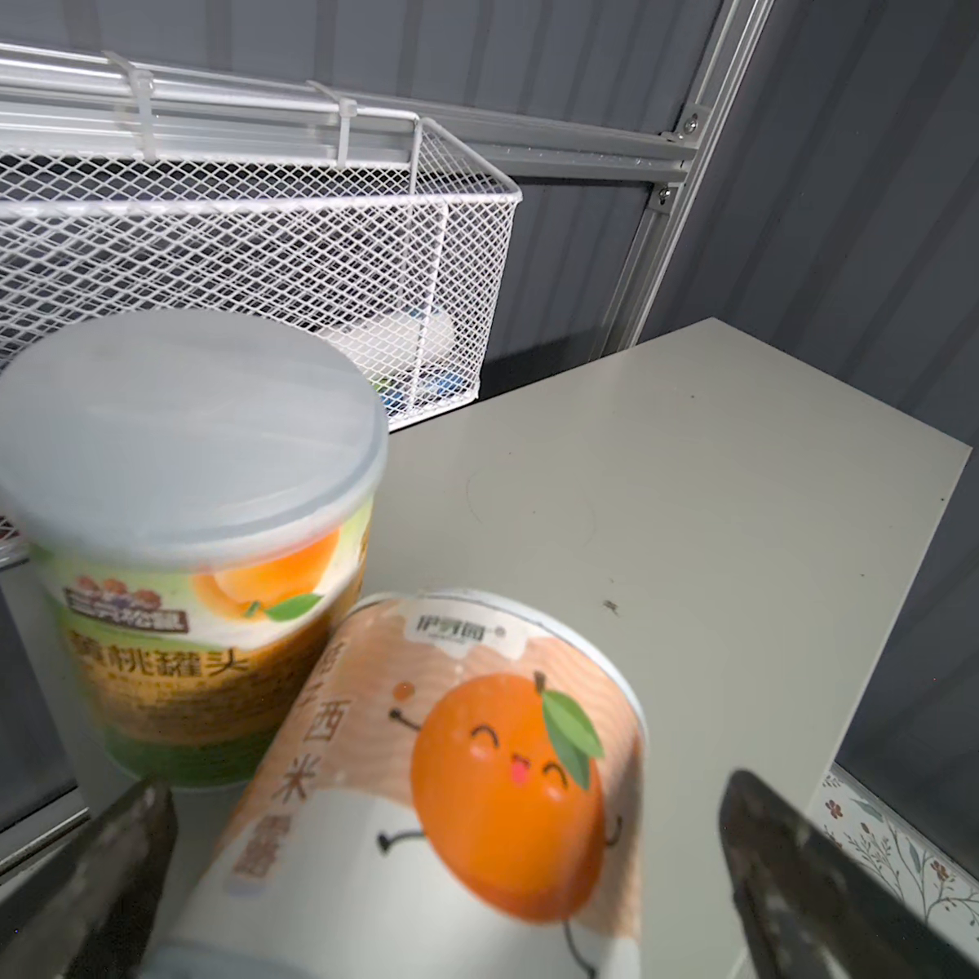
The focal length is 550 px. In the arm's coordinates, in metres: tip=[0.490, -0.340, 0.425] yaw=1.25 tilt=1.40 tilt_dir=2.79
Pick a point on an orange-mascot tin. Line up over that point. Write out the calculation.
Orange-mascot tin: pixel (467, 764)
Where the gripper would land: (440, 807)
Gap right in the picture ≈ 0.001 m
Gap up in the picture ≈ -0.003 m
Picture right, in the arm's axes = (cos(yaw), sin(yaw)) = (cos(1.25), sin(1.25)) = (0.315, 0.949)
Picture up, in the arm's axes = (-sin(yaw), cos(yaw)) = (-0.949, 0.315)
Move = gap right × picture right + gap up × picture up = 0.001 × (0.315, 0.949) + (-0.003) × (-0.949, 0.315) = (0.003, 0.000) m
Goal = tip + move = (0.490, -0.340) + (0.003, 0.000) = (0.493, -0.340) m
Length of the move = √(0.003² + 0.000²) = 0.003 m
Lined up before moving (within 0.02 m)? 0.003 < 0.02, so yes
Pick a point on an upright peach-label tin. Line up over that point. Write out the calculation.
Upright peach-label tin: pixel (185, 474)
Where the gripper would land: (440, 807)
Gap right in the picture ≈ -0.051 m
Gap up in the picture ≈ 0.033 m
Picture right, in the arm's axes = (cos(yaw), sin(yaw)) = (cos(1.25), sin(1.25)) = (0.315, 0.949)
Picture up, in the arm's axes = (-sin(yaw), cos(yaw)) = (-0.949, 0.315)
Move = gap right × picture right + gap up × picture up = -0.051 × (0.315, 0.949) + 0.033 × (-0.949, 0.315) = (-0.047, -0.038) m
Goal = tip + move = (0.490, -0.340) + (-0.047, -0.038) = (0.443, -0.378) m
Length of the move = √((-0.047)² + (-0.038)²) = 0.060 m
Lined up before moving (within 0.02 m)? 0.060 ≥ 0.02, so no
